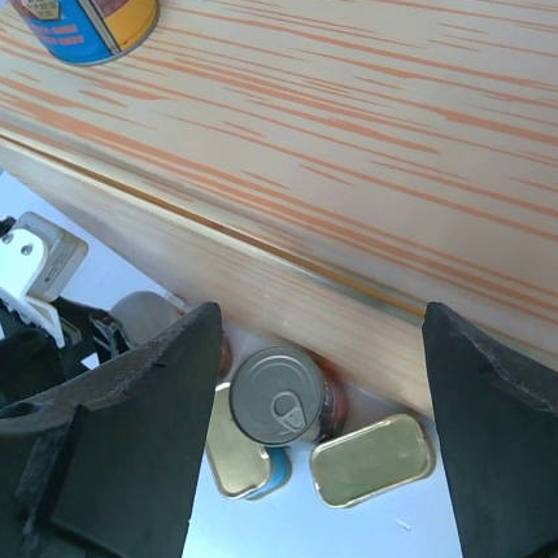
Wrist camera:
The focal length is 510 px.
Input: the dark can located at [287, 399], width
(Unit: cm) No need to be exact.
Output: 9 centimetres.
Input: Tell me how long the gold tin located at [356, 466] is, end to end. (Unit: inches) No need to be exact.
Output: 4 inches.
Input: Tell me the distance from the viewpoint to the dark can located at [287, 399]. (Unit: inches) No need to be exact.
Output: 15 inches.
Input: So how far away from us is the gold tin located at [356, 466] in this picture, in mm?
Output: 402 millimetres.
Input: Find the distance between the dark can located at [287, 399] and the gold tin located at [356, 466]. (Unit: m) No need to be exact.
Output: 0.08 metres.
